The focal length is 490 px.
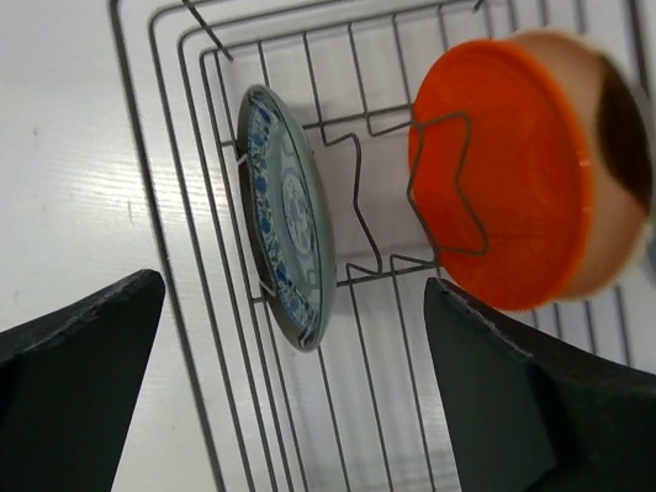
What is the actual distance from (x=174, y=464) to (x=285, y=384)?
109mm

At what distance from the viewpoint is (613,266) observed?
0.225 metres

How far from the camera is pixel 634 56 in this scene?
1.103 ft

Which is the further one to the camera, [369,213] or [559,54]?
[369,213]

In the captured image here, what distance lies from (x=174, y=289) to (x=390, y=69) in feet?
0.724

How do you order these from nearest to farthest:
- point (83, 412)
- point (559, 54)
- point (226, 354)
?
point (83, 412) < point (559, 54) < point (226, 354)

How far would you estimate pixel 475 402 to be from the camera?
0.343 ft

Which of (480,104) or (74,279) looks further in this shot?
(74,279)

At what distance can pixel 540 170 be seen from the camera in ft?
0.748

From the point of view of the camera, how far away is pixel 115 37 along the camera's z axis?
0.329 metres

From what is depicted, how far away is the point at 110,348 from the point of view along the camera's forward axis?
0.113 m

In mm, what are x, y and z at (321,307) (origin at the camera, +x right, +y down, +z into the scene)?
(-3, 28, 227)

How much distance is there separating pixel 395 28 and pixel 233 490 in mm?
361

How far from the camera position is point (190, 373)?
36.2 cm

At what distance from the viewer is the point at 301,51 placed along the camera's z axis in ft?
1.090

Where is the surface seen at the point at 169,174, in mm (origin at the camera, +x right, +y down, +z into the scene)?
(-114, -52, 343)

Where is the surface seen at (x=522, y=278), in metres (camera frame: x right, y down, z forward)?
(0.100, 0.016, 0.253)

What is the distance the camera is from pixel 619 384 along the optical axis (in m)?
0.069

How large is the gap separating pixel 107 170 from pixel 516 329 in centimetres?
32.1

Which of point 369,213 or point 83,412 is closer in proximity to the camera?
point 83,412

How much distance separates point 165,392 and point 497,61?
0.315 meters

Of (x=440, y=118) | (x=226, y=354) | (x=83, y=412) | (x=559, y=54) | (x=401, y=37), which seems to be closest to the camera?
(x=83, y=412)
